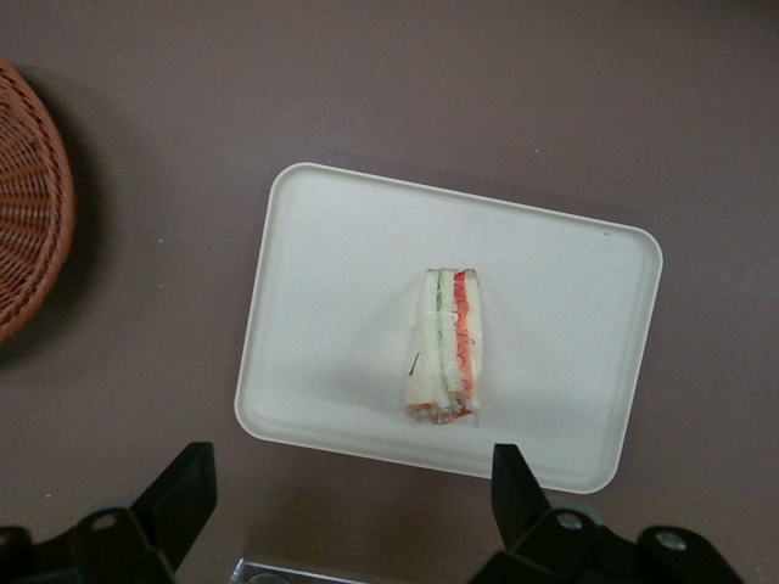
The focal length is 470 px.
Q: Relative to the hand, does the sandwich fall on the left or right? Reply in plain English.
A: In the photo, the sandwich is found to the right of the gripper.
Q: With a tolerance of 4 cm, is the gripper pointed at the cream tray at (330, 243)?
A: no
Q: How should the jaws travel relative to themselves to get to the woven basket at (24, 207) in centimeters? Reply in plain English.
A: Expressed in the hand's own frame, the displacement to the woven basket is 32.1 cm left, 9.0 cm up and 28.4 cm forward.
Q: How far should the end effector advance along its axis to be level with the cream tray in centimeters? Reply in plain English.
A: Counting only the direction the gripper points, the cream tray is ahead of the jaw tips by 29.9 cm.
